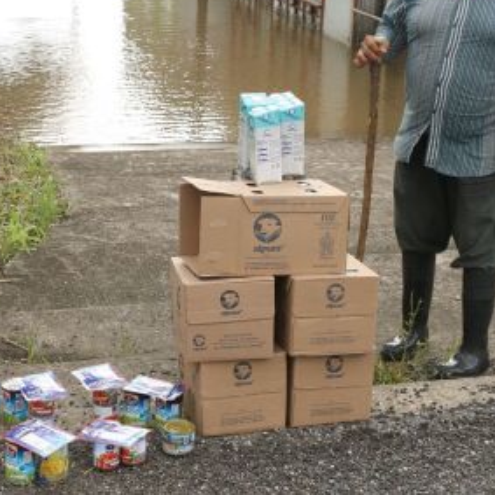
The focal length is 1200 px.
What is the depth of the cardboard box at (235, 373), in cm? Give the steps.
Edge pixels: (182, 381), (287, 372)
Physical span ≈ 30.9 cm
Apparent span = √((287 - 182)² + (381 - 372)²) = 105 px
Depth = focal length · physical span / apparent span = 1200 · 30.9 / 105 = 353.1 cm
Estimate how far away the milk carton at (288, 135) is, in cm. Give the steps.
Edge pixels: (286, 92), (299, 178)
Physical span ≈ 26.9 cm
Apparent span = √((299 - 286)² + (178 - 92)²) = 87 px
Depth = focal length · physical span / apparent span = 1200 · 26.9 / 87 = 371.0 cm
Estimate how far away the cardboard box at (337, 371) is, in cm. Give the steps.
Edge pixels: (288, 373), (375, 369)
Physical span ≈ 26.2 cm
Apparent span = √((375 - 288)² + (373 - 369)²) = 87 px
Depth = focal length · physical span / apparent span = 1200 · 26.2 / 87 = 361.4 cm
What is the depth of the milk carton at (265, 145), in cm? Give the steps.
Edge pixels: (263, 105), (265, 184)
Physical span ≈ 23.7 cm
Apparent span = √((265 - 263)² + (184 - 105)²) = 79 px
Depth = focal length · physical span / apparent span = 1200 · 23.7 / 79 = 360.0 cm
